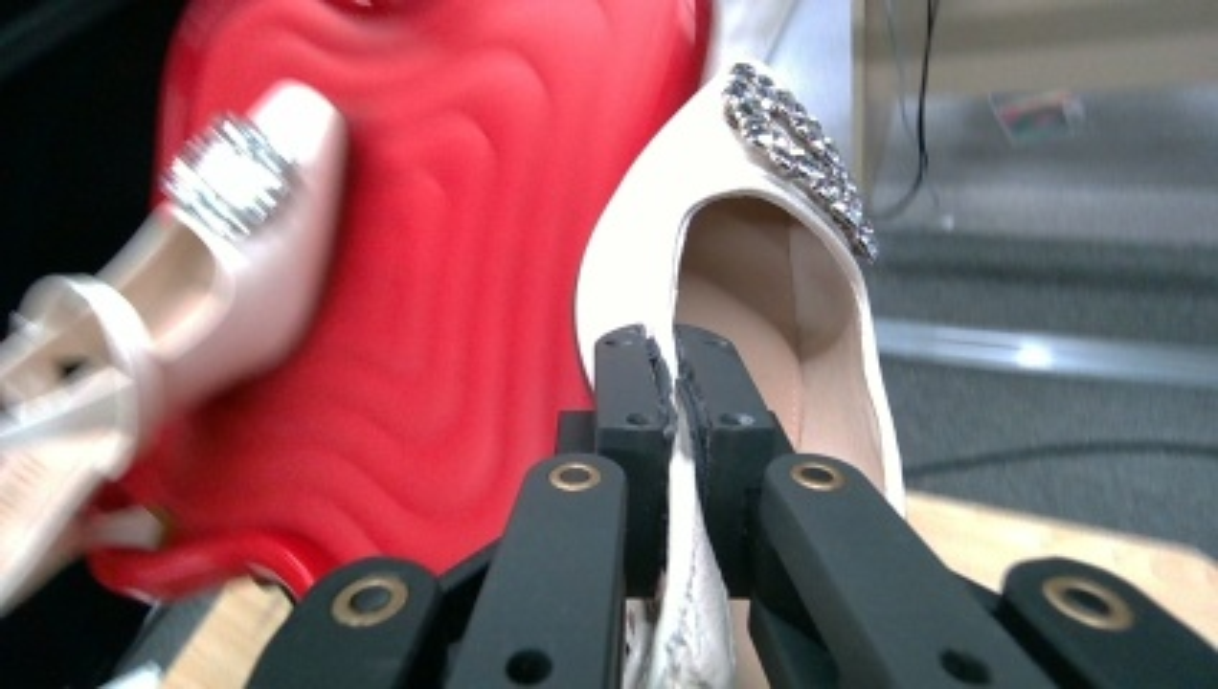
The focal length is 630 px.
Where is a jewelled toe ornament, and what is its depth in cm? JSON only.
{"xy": [225, 182], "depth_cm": 23.8}
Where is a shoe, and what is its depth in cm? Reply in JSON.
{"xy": [716, 179], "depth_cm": 13.5}
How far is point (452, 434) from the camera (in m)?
0.230
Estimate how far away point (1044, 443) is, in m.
1.128
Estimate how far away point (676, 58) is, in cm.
20.2
